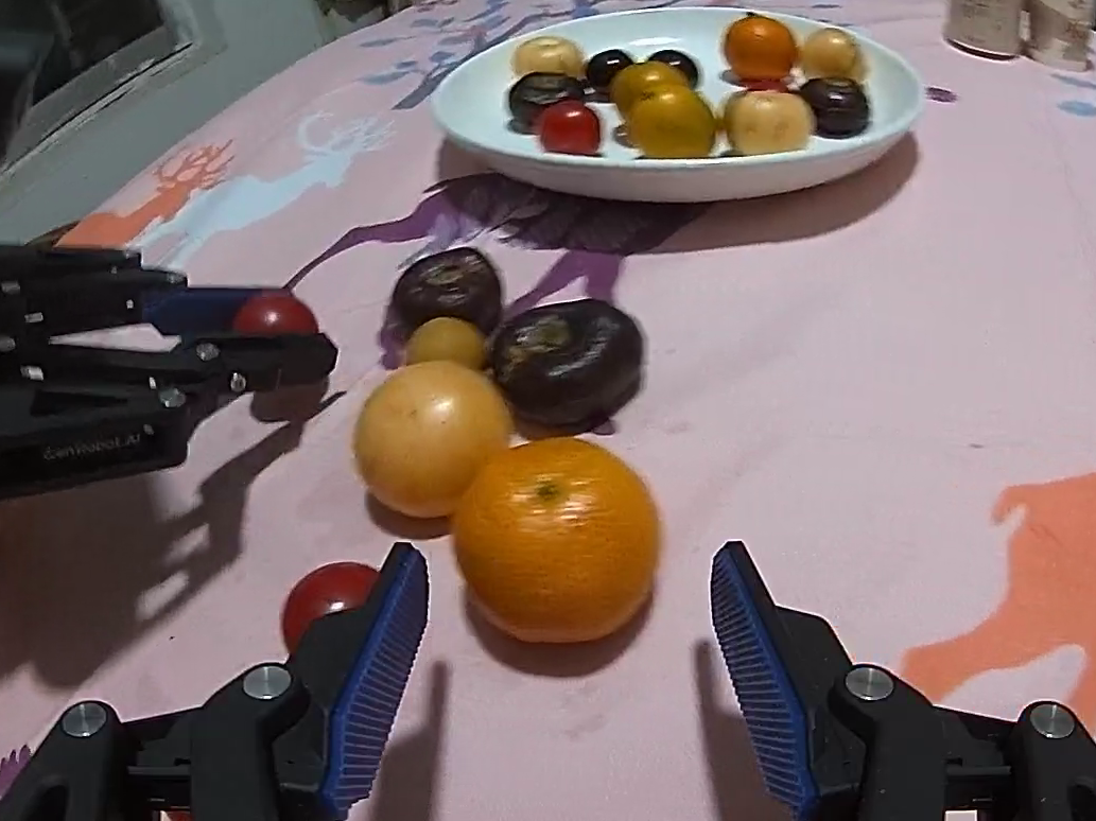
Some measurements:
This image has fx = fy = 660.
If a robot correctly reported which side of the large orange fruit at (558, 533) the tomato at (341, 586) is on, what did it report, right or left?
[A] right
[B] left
[B] left
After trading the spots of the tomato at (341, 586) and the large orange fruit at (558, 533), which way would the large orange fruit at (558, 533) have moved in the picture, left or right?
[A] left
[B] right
[A] left
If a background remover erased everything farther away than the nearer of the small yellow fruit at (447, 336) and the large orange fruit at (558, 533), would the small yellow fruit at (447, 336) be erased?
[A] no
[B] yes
[B] yes
